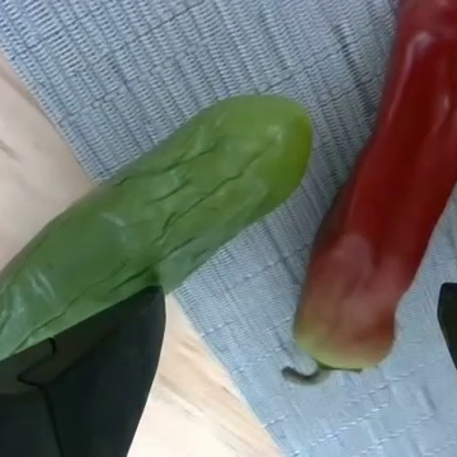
Q: If the gripper moves left in the camera's view, relative to the cucumber located at column 128, row 235 is it heading toward it or away from it?
A: toward it
Q: If you number the objects in this photo along a horizontal line so that the cucumber located at column 128, row 235 gets a smaller number than the red pepper located at column 394, row 191, do you start counting from the right or left?
A: left
